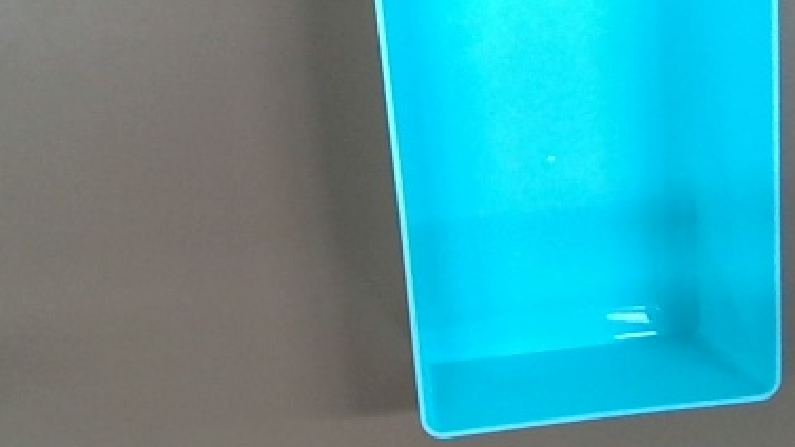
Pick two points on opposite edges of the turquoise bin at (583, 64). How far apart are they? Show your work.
True size ≈ 25.5 cm
Opposite edges: (397, 188), (779, 147)
Size in the image = √((779 - 397)² + (188 - 147)²) = 384 px
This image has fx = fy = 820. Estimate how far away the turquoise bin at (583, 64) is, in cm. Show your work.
Distance = focal length · true size / size in the image = 820 · 25.5 / 384 = 54.5 cm
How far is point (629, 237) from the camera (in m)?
0.619
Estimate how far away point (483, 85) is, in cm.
59.7
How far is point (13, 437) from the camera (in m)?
0.656
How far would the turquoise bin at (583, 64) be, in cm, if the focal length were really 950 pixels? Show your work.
Distance = focal length · true size / size in the image = 950 · 25.5 / 384 = 63.1 cm
